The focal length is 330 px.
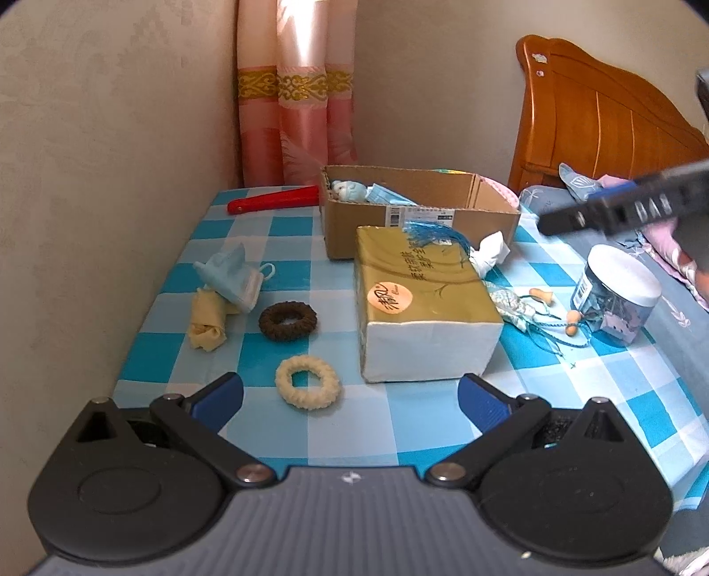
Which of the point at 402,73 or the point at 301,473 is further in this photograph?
the point at 402,73

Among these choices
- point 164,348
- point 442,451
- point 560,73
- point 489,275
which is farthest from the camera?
point 560,73

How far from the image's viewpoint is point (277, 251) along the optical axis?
1.221ft

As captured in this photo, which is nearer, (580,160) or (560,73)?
(560,73)

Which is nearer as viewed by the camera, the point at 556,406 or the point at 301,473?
the point at 301,473

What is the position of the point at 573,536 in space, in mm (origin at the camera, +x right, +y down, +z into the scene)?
(37, 39, 34)

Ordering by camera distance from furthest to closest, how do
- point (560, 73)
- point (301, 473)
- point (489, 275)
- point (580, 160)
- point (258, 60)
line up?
point (580, 160) → point (560, 73) → point (258, 60) → point (489, 275) → point (301, 473)

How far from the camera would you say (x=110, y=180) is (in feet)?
0.673

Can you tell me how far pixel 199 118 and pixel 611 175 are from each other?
1.491 meters

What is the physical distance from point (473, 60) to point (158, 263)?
3.995 feet

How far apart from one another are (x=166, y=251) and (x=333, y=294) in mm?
198

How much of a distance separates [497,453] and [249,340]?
233mm

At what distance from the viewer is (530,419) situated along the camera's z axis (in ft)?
0.244

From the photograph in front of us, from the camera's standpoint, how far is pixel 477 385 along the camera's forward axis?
0.390 feet

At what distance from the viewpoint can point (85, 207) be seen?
0.577ft

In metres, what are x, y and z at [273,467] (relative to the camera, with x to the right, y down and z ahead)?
(-0.047, 0.104, 0.180)

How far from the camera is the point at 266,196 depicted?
1.537ft

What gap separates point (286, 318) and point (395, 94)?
1.056 metres

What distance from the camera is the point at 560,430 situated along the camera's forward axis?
0.074m

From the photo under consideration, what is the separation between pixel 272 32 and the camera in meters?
0.461

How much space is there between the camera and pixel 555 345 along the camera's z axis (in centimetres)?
26.9

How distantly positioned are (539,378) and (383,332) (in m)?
0.149

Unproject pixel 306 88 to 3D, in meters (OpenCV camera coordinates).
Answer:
(-0.076, -0.357, 0.478)
